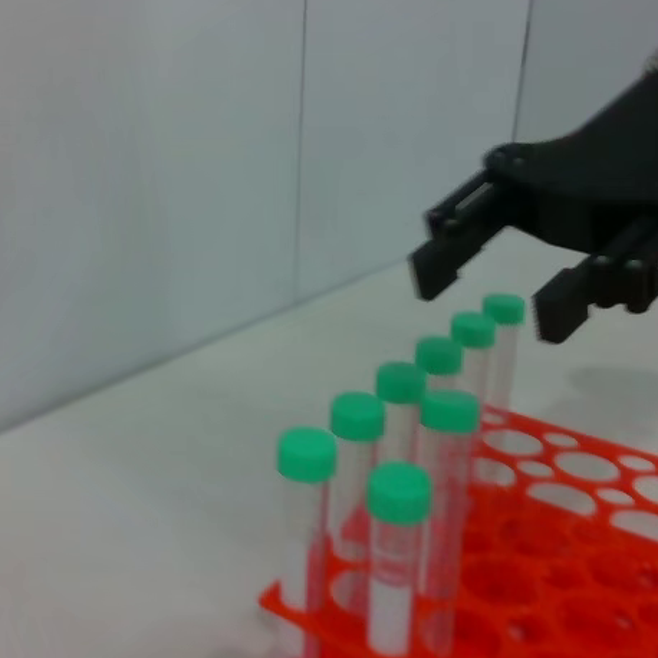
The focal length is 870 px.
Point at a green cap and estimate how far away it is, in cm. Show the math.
Position in the image: (400, 486)
Endpoints: (399, 461), (399, 525)
Apparent size = 525 − 461 = 64 px
Physical size ≈ 2.1 cm
Distance from the camera = focal length × physical size / apparent size = 870 × 2.1 / 64 = 28.5 cm
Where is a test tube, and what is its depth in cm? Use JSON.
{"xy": [308, 450], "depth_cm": 29.9}
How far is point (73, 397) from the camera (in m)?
0.594
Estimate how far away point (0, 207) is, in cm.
51.2
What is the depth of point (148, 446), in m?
0.533
